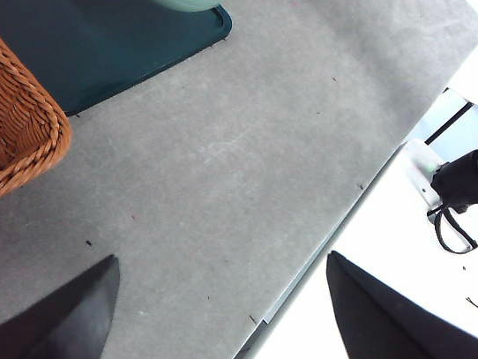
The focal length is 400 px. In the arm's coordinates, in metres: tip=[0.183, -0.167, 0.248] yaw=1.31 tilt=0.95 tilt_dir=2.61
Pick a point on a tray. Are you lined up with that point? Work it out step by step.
Tray: pixel (85, 31)
Going straight down, the gripper lands at: (124, 352)
Gap right in the image ≈ -0.079 m
Gap up in the image ≈ 0.299 m
Image right, in the arm's axes = (cos(yaw), sin(yaw)) = (cos(1.31), sin(1.31)) = (0.258, 0.966)
Image up, in the arm's axes = (-sin(yaw), cos(yaw)) = (-0.966, 0.258)
Move = gap right * image right + gap up * image up = -0.079 * (0.258, 0.966) + 0.299 * (-0.966, 0.258) = (-0.309, 0.001) m
Goal = tip + move = (0.183, -0.167) + (-0.309, 0.001) = (-0.126, -0.166) m
Distance to move = sqrt((-0.309)^2 + 0.001^2) = 0.309 m
Lined up (within 0.02 m)? 0.309 >= 0.02, so no
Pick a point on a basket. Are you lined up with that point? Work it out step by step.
Basket: pixel (3, 131)
Going straight down, the gripper lands at: (124, 352)
Gap right in the image ≈ -0.121 m
Gap up in the image ≈ 0.157 m
Image right, in the arm's axes = (cos(yaw), sin(yaw)) = (cos(1.31), sin(1.31)) = (0.258, 0.966)
Image up, in the arm's axes = (-sin(yaw), cos(yaw)) = (-0.966, 0.258)
Move = gap right * image right + gap up * image up = -0.121 * (0.258, 0.966) + 0.157 * (-0.966, 0.258) = (-0.183, -0.076) m
Goal = tip + move = (0.183, -0.167) + (-0.183, -0.076) = (0.000, -0.243) m
Distance to move = sqrt((-0.183)^2 + (-0.076)^2) = 0.198 m
Lined up (within 0.02 m)? 0.198 >= 0.02, so no
